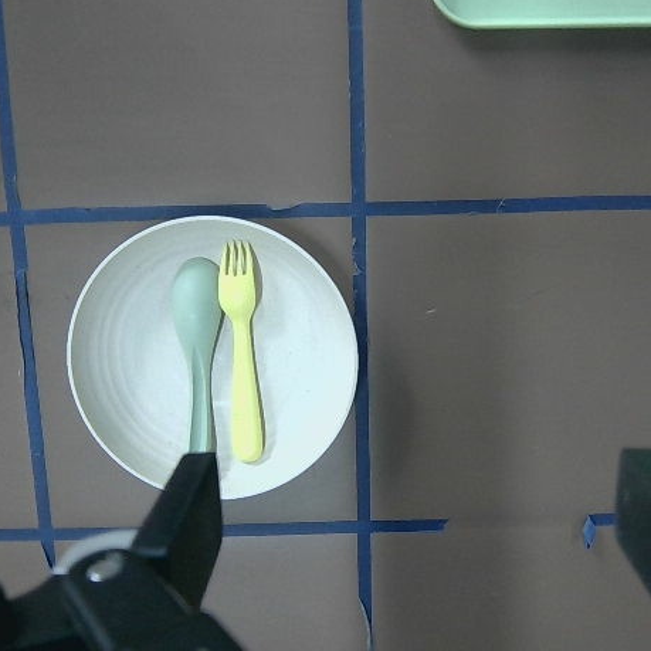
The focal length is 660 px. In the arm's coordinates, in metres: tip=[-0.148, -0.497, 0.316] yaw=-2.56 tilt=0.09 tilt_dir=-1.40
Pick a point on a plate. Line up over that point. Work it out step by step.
Plate: pixel (128, 377)
Spot straight below the gripper: (380, 306)
Offset right in the picture ≈ -0.181 m
Offset up in the picture ≈ -0.048 m
Picture right, in the arm's axes = (cos(yaw), sin(yaw)) = (cos(-2.56), sin(-2.56)) = (-0.836, -0.549)
Picture up, in the arm's axes = (-sin(yaw), cos(yaw)) = (0.549, -0.836)
Move = offset right × picture right + offset up × picture up = -0.181 × (-0.836, -0.549) + (-0.048) × (0.549, -0.836) = (0.125, 0.139) m
Target = tip + move = (-0.148, -0.497) + (0.125, 0.139) = (-0.023, -0.358) m
Length of the move = √(0.125² + 0.139²) = 0.187 m
Lined up before moving (within 0.02 m)? 0.187 ≥ 0.02, so no
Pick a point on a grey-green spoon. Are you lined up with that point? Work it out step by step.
Grey-green spoon: pixel (195, 290)
Spot straight below the gripper: (380, 306)
Offset right in the picture ≈ -0.127 m
Offset up in the picture ≈ 0.016 m
Picture right, in the arm's axes = (cos(yaw), sin(yaw)) = (cos(-2.56), sin(-2.56)) = (-0.836, -0.549)
Picture up, in the arm's axes = (-sin(yaw), cos(yaw)) = (0.549, -0.836)
Move = offset right × picture right + offset up × picture up = -0.127 × (-0.836, -0.549) + 0.016 × (0.549, -0.836) = (0.115, 0.056) m
Target = tip + move = (-0.148, -0.497) + (0.115, 0.056) = (-0.033, -0.441) m
Length of the move = √(0.115² + 0.056²) = 0.128 m
Lined up (within 0.02 m)? 0.128 ≥ 0.02, so no
